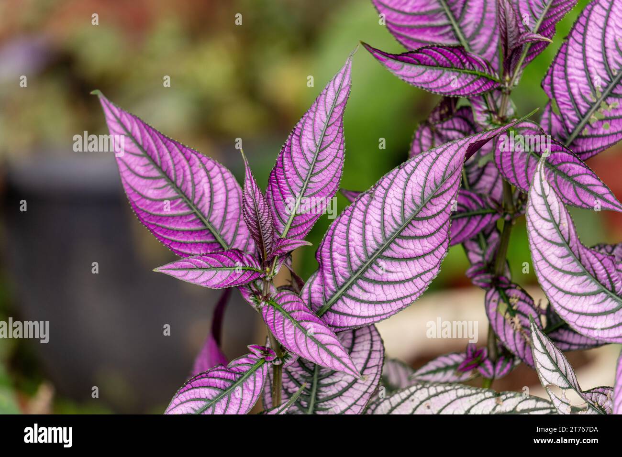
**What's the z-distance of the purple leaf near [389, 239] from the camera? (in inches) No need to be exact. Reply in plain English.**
The distance between the lens and the purple leaf near [389, 239] is 20 in.

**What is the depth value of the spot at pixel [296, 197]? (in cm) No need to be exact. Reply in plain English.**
From the viewpoint of this photo, the spot at pixel [296, 197] is 53 cm away.

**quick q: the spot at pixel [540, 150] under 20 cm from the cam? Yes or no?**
No

